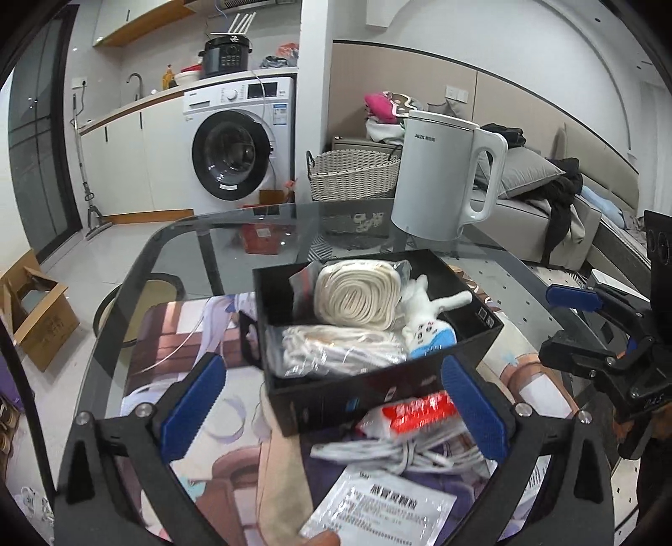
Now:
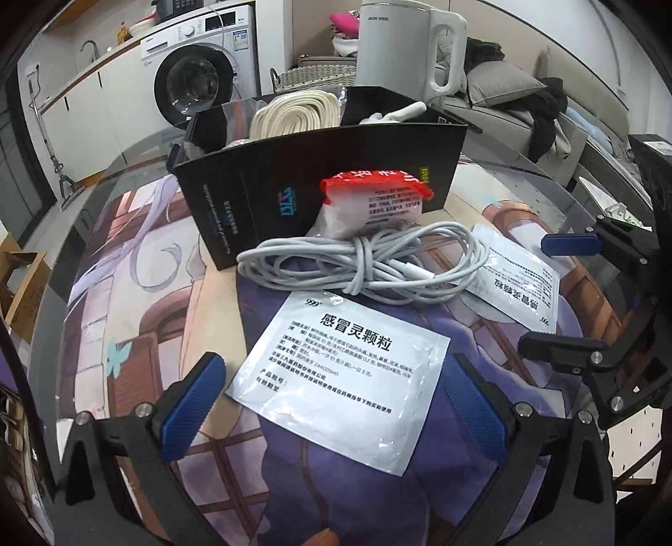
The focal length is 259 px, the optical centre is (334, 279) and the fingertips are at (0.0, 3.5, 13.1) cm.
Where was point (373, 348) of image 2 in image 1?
[404, 507]
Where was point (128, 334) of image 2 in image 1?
[200, 475]
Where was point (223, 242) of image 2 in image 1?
[294, 426]
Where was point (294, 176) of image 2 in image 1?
[361, 392]
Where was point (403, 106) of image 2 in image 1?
[450, 283]
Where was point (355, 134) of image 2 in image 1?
[413, 365]
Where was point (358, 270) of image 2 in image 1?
[401, 462]
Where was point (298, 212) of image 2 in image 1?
[357, 408]
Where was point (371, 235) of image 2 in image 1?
[415, 438]
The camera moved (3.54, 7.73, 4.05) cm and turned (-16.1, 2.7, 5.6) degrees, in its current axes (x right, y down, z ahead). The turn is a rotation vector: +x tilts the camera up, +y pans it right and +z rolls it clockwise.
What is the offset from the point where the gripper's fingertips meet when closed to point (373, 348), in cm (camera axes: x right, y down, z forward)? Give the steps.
Same point in image 1: (404, 507)
Lens distortion: too large to triangulate
Estimated depth ≈ 11.6 cm
Right of the camera = (x − centre x) × depth ÷ focal length = (373 − 334) × 11.6 ÷ 259 = 1.7 cm
Down from the camera = (y − centre y) × depth ÷ focal length = (348 − 279) × 11.6 ÷ 259 = 3.1 cm
Offset = (right, down, depth) − fingertips = (1.7, 3.1, 11.6) − (0.0, 3.5, 13.1) = (1.7, -0.4, -1.5) cm
If I closed now, would that point be between the fingertips? yes
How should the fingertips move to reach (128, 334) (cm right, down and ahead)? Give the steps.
Same point in image 1: (200, 475)
Lens distortion: too large to triangulate
Estimated depth ≈ 12.0 cm
Right of the camera ≈ -12.8 cm
Down from the camera ≈ 3.5 cm
Offset = (right, down, depth) − fingertips = (-12.8, 3.5, 12.0) − (0.0, 3.5, 13.1) = (-12.8, 0.0, -1.1) cm
If I closed now, would that point be between the fingertips? no
